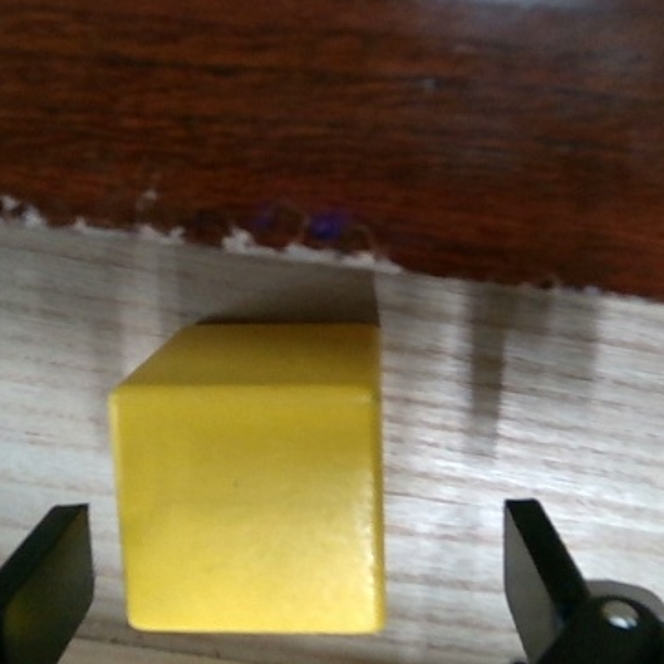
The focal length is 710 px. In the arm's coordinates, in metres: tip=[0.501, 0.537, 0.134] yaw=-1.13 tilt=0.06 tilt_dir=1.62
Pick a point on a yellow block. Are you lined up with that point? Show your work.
Yellow block: pixel (249, 478)
Going straight down, the gripper lands at: (298, 514)
Gap right in the picture ≈ -0.005 m
Gap up in the picture ≈ 0.022 m
Picture right, in the arm's axes = (cos(yaw), sin(yaw)) = (cos(-1.13), sin(-1.13)) = (0.427, -0.904)
Picture up, in the arm's axes = (-sin(yaw), cos(yaw)) = (0.904, 0.427)
Move = gap right × picture right + gap up × picture up = -0.005 × (0.427, -0.904) + 0.022 × (0.904, 0.427) = (0.018, 0.014) m
Goal = tip + move = (0.501, 0.537) + (0.018, 0.014) = (0.519, 0.551) m
Length of the move = √(0.018² + 0.014²) = 0.023 m
Lined up (within 0.02 m)? 0.023 ≥ 0.02, so no
